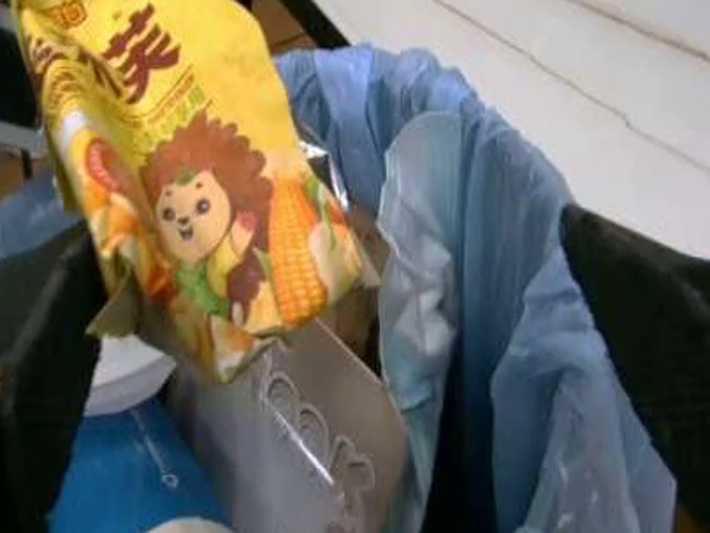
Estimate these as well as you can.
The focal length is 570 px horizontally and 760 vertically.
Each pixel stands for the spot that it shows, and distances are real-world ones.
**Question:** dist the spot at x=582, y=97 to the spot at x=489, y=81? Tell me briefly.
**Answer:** ~6.2cm

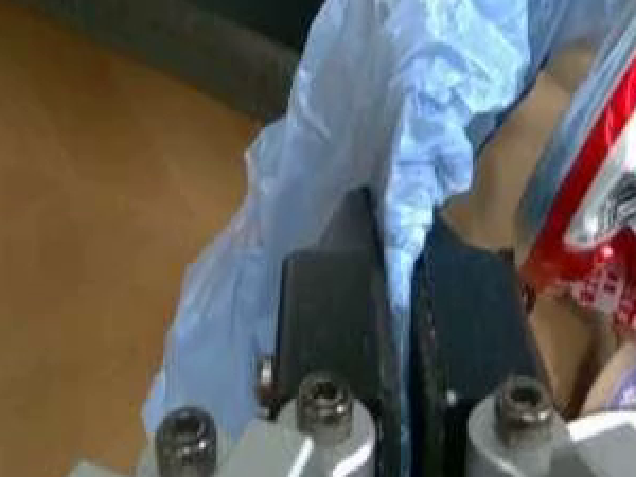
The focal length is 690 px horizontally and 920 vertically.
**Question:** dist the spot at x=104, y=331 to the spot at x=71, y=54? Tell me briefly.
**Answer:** ~35.1cm

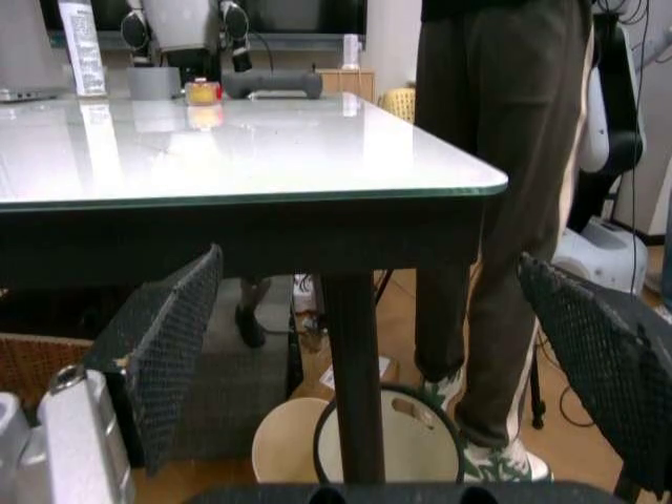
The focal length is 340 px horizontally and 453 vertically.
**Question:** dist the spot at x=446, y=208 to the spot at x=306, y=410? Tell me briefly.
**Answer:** ~69.2cm

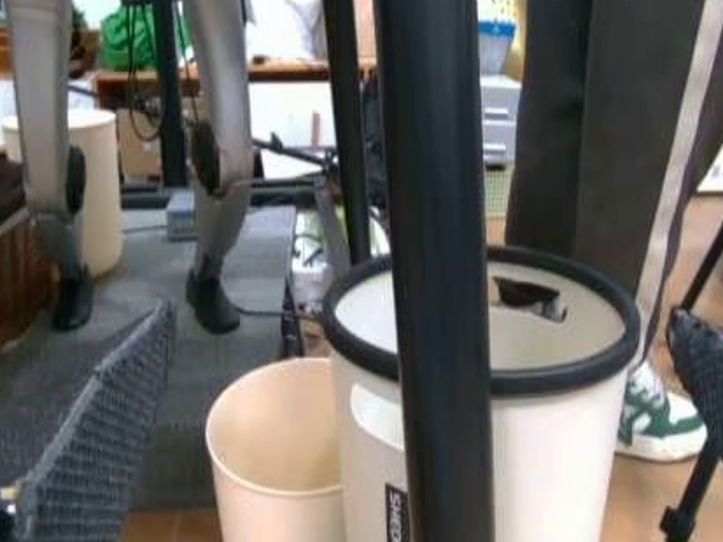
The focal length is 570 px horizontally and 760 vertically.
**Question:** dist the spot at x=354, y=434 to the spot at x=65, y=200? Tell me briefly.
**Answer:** ~77.9cm

